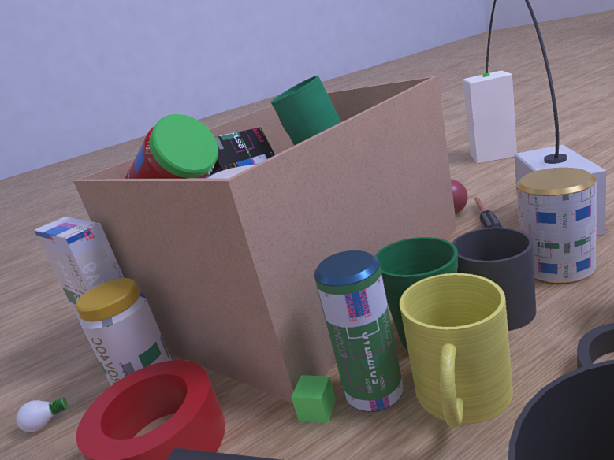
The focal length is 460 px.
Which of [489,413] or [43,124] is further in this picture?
[43,124]

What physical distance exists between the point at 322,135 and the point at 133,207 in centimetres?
19.7

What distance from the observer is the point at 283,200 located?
39.2 centimetres

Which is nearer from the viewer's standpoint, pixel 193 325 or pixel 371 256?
pixel 371 256

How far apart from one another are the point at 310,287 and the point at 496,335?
0.164 m

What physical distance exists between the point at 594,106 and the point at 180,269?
1089 millimetres

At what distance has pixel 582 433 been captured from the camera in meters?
0.281

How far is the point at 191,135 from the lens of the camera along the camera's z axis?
0.471 metres

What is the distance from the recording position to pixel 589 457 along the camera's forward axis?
28.9 cm

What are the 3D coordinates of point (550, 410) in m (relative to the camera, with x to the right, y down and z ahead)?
(0.139, 0.103, 0.264)

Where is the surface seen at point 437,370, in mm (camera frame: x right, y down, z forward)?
(99, 107, 354)

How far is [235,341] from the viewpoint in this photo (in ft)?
1.463

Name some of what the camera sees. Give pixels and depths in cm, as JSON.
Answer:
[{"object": "bulb", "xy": [39, 413], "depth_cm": 47.0}, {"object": "mug", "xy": [306, 110], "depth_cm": 57.6}, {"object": "screwdriver", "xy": [487, 217], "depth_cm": 64.8}]

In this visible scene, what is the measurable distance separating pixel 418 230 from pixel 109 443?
0.409 metres

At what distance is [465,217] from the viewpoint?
0.711 m

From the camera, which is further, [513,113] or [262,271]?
[513,113]

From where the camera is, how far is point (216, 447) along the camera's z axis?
39.8cm

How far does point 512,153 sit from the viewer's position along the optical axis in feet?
2.975
